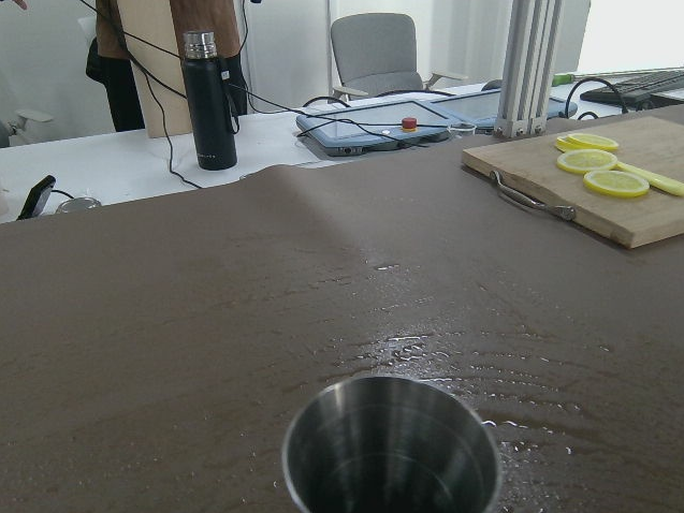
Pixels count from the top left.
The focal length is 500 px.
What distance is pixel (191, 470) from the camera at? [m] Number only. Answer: 0.247
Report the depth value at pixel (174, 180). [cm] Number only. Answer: 86.0
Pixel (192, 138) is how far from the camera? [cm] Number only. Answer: 106.6
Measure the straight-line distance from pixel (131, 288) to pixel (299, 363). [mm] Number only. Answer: 162
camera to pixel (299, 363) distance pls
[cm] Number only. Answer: 31.1
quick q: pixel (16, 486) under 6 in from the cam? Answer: no
